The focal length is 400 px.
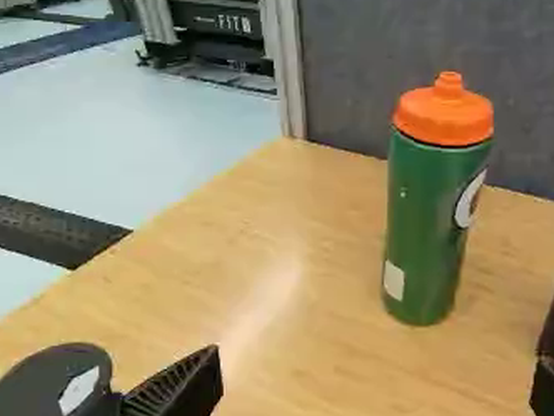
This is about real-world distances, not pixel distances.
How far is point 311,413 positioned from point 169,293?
8.29 inches

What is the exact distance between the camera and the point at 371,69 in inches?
24.57

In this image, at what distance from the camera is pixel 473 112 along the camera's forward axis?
256 millimetres

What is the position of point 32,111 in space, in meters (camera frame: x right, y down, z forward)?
(-1.526, -0.589, 3.136)

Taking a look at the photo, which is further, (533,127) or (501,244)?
(533,127)

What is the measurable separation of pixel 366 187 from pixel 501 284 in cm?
25.1

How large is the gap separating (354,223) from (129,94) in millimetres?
3043

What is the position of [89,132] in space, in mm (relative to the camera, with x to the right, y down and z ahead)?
(-1052, -409, 2739)

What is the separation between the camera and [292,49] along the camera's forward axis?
26.81 inches

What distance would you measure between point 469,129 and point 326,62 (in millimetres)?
451

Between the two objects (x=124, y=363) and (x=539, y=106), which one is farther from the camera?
(x=539, y=106)

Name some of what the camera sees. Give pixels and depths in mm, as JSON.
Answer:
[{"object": "flat round black disc", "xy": [42, 396], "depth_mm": 361}]

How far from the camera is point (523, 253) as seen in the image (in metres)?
0.42

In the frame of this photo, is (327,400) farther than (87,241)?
No

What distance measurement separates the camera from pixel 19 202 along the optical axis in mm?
2149

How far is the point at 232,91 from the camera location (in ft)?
10.34

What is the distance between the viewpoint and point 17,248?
1850 mm

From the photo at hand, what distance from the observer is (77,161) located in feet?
8.00
